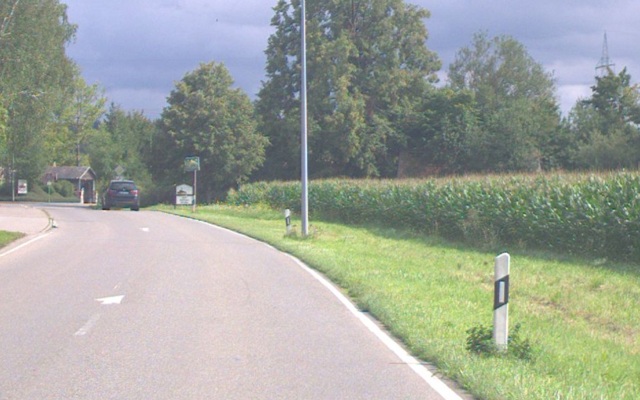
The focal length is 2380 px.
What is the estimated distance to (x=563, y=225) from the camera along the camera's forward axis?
195 ft

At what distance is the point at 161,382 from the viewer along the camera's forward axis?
60.6 ft

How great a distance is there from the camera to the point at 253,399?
16.9 m

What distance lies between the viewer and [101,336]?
23858mm

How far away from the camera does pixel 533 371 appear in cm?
1829

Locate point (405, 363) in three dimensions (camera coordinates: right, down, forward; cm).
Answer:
(73, 140, 2053)

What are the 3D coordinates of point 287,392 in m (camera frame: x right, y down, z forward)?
(-0.24, 1.42, 17.68)

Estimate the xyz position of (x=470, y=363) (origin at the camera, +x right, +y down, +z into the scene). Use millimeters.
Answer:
(1244, 1342, 19693)

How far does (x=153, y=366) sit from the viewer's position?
1995 cm

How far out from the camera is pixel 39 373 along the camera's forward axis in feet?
62.8

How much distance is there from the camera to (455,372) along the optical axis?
64.0ft

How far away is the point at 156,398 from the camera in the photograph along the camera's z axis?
16920 mm
